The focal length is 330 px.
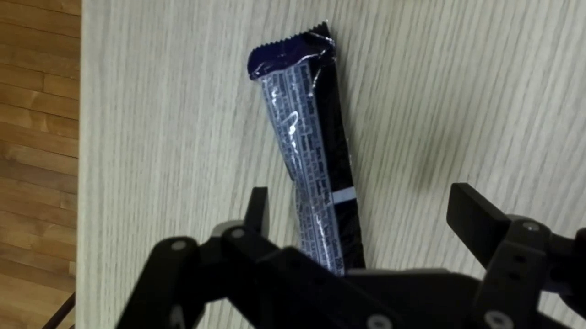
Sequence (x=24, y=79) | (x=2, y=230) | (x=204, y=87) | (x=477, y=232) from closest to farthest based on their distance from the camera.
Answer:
(x=477, y=232)
(x=204, y=87)
(x=24, y=79)
(x=2, y=230)

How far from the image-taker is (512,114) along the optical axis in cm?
17.0

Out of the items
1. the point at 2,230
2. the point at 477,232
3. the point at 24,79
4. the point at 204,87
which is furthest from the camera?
the point at 2,230

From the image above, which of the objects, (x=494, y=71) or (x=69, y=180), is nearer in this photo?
(x=494, y=71)

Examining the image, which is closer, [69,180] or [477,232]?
[477,232]

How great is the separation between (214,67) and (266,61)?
0.04 metres

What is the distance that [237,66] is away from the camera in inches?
7.18

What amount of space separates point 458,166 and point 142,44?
0.19 metres

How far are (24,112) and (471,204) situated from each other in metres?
1.28

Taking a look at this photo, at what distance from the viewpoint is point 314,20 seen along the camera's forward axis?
17.3 cm

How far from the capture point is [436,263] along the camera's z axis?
0.626ft

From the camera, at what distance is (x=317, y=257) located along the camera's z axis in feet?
0.57

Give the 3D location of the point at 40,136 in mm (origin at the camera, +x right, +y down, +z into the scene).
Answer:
(-793, -74, 1036)

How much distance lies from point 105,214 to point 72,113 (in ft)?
3.23

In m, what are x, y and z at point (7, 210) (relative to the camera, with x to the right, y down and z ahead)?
(-0.951, 0.166, 1.102)

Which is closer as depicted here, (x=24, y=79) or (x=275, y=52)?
(x=275, y=52)

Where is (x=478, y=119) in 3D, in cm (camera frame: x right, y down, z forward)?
(9.4, -2.2, 17.3)

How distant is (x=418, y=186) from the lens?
0.602ft

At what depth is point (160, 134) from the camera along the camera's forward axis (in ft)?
0.64

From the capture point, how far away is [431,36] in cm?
16.8

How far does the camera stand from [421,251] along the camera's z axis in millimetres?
190

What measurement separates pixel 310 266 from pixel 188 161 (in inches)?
5.13

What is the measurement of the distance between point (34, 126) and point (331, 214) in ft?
3.94
